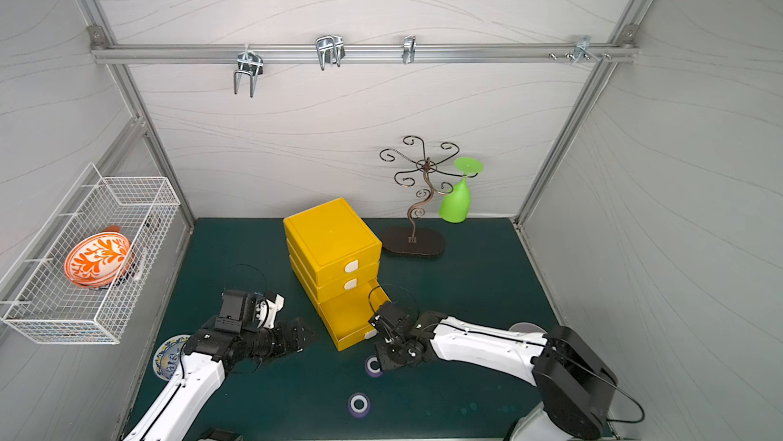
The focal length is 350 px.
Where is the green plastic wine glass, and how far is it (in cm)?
(454, 203), 96.2 cm
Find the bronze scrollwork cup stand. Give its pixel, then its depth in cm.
(412, 240), 116.1 cm
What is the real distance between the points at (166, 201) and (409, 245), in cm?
72.9
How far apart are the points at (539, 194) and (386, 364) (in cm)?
80.2
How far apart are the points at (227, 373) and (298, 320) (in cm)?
19.2
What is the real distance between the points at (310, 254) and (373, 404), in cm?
39.2
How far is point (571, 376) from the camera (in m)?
0.46
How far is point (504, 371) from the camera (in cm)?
53.0
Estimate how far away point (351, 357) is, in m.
0.92
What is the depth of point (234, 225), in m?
1.23
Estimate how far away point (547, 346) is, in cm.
49.0
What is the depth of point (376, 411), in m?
0.83
